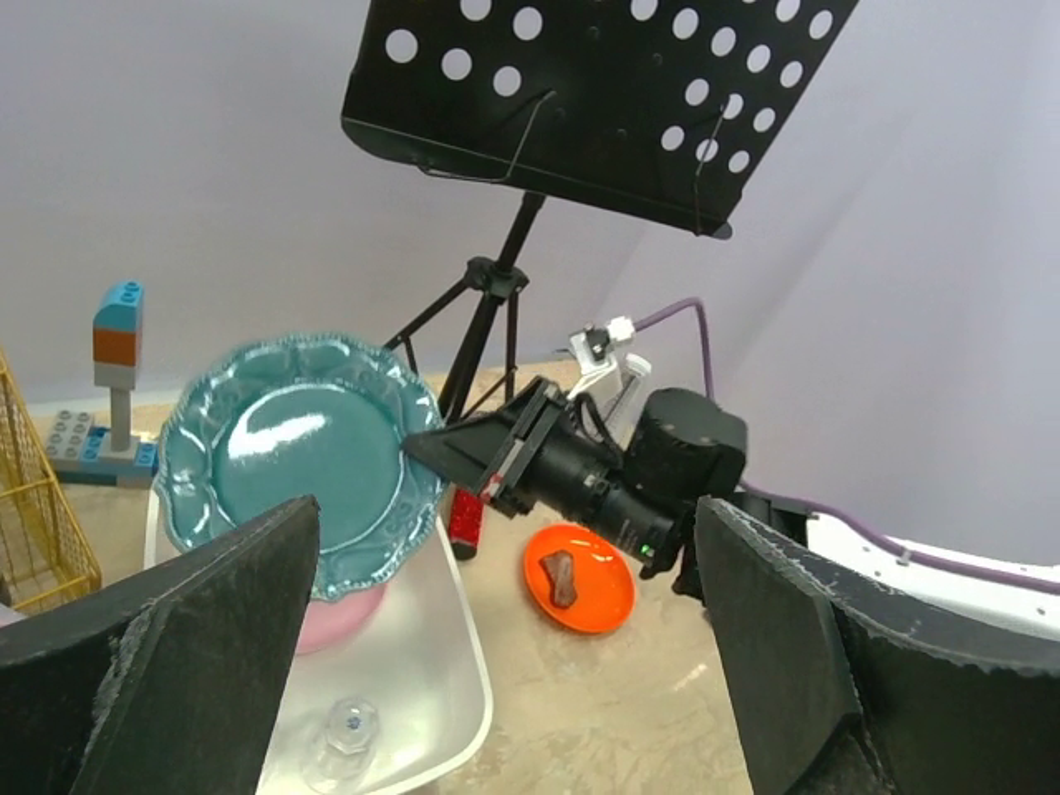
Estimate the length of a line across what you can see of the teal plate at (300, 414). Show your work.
Actual size ~ 20.0 cm
Edge pixels: (175, 411), (437, 504)
Apparent size = sqrt((437 - 175)**2 + (504 - 411)**2) = 278 px
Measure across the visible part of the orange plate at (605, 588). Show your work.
Actual size ~ 15.1 cm
Edge pixels: (527, 545), (629, 613)
Apparent size = sqrt((629 - 527)**2 + (613 - 545)**2) = 123 px
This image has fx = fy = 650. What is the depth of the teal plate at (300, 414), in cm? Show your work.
Distance from the camera = focal length * actual size / apparent size = 650 * 20.0 / 278 = 46.8 cm
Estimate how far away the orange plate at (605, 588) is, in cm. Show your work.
Distance from the camera = focal length * actual size / apparent size = 650 * 15.1 / 123 = 79.8 cm
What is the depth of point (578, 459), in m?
0.449
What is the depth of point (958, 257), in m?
0.723
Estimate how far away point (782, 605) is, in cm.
9.6
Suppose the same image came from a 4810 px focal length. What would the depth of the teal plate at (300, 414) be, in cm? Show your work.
Distance from the camera = focal length * actual size / apparent size = 4810 * 20.0 / 278 = 346.0 cm
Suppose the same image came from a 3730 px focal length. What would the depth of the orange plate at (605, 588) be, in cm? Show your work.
Distance from the camera = focal length * actual size / apparent size = 3730 * 15.1 / 123 = 457.9 cm
